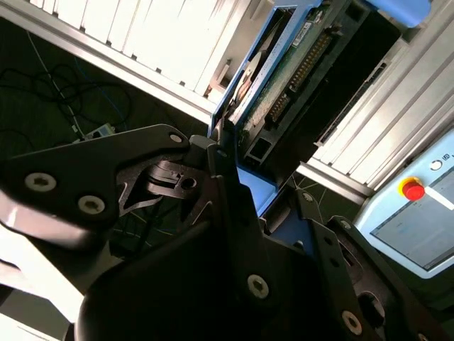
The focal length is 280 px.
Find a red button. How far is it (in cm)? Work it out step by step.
Pixel: (413, 191)
Opposite edges: (409, 182), (417, 199)
Apparent size = √((417 - 409)² + (199 - 182)²) = 19 px
Physical size ≈ 3.0 cm
Depth = focal length × physical size / apparent size = 280 × 3.0 / 19 = 44.2 cm
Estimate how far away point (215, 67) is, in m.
0.419
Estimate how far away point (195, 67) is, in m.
0.419
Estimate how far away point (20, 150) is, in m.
1.430
